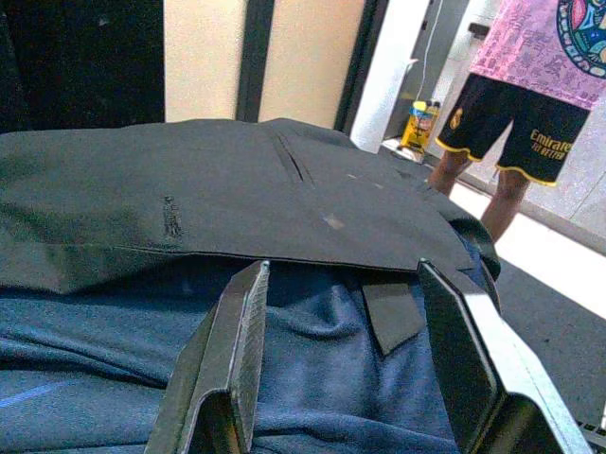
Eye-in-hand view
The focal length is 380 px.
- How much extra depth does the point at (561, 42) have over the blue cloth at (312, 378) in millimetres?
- ~744 millimetres
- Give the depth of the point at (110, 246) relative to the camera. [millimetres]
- ~150 millimetres
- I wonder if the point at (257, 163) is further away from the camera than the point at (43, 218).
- Yes
